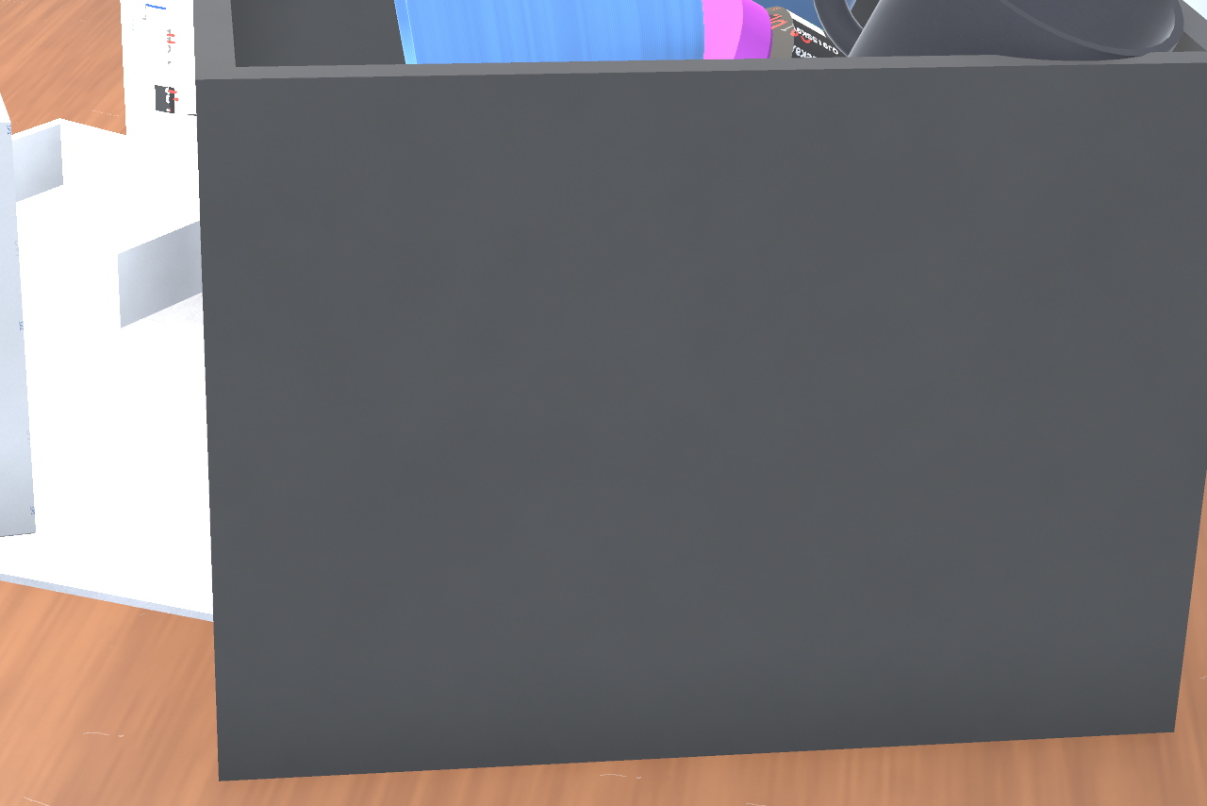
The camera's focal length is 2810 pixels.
Comparing the tray located at (107, 209) with the surface at (526, 631), the object at greater depth is the tray located at (107, 209).
The photo places the surface at (204, 588) at a depth of 96.1 cm.
The depth of the surface at (536, 153) is 78.1 cm.
The distance between the camera and the surface at (145, 32) comes out to 130.0 cm.
The surface at (756, 602) has a depth from the camera of 84.8 cm.
